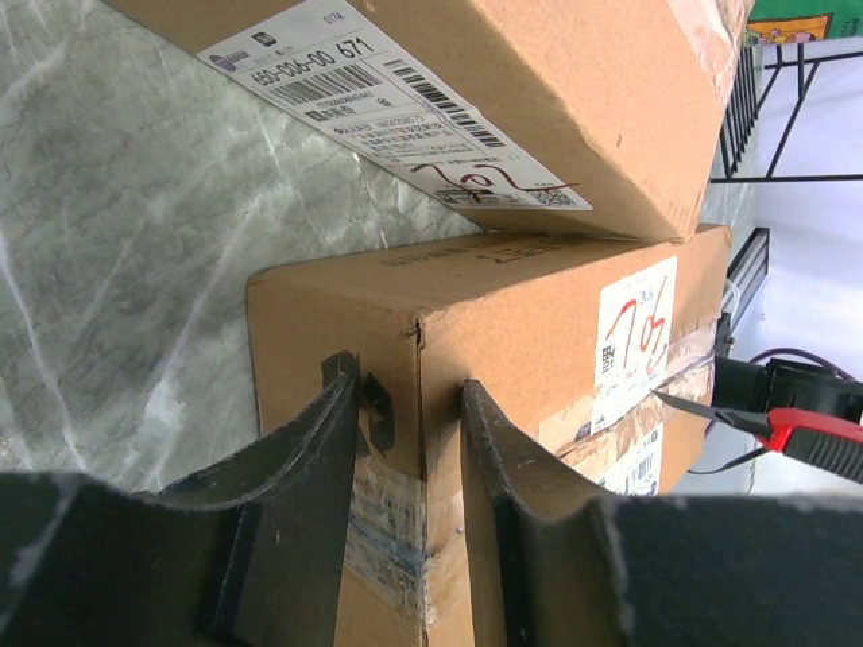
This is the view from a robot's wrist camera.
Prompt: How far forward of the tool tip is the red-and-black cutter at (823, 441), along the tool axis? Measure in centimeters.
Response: About 1.8 centimeters, forward only.

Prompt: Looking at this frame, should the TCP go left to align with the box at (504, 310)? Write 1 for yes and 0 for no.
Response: 0

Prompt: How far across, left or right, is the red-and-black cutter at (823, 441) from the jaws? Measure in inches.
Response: Something like 6.4 inches right.

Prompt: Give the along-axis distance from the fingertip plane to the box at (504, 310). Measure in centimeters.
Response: Still 2.0 centimeters.

